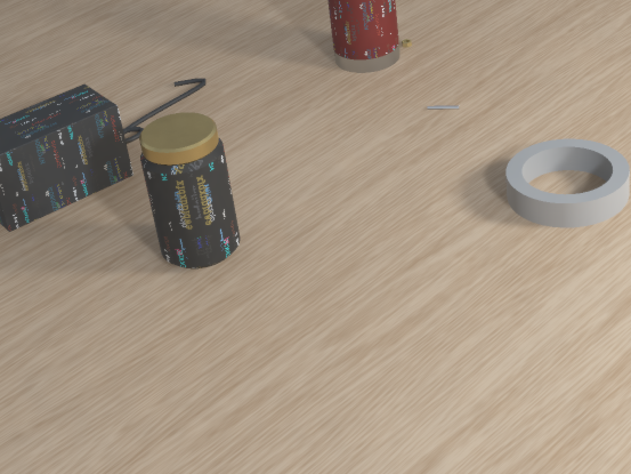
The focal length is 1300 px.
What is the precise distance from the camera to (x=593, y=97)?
124.4 centimetres

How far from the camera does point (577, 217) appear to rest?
106.5cm

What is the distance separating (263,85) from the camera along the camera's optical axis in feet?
4.412

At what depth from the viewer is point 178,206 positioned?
41.11 inches

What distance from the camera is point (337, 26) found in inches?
52.19

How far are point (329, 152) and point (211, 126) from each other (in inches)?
7.84

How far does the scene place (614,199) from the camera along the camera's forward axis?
1.069m

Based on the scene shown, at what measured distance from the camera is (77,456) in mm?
915

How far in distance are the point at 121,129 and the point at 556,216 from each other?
40.4cm

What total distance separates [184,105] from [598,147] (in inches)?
17.08

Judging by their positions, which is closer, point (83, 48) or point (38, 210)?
point (38, 210)

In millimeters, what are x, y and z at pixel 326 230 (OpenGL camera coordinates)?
(10, 6, -1111)

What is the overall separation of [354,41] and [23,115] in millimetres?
345

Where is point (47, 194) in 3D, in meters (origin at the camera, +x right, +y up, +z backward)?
(-0.241, 0.038, -1.174)

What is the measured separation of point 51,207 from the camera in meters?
1.183
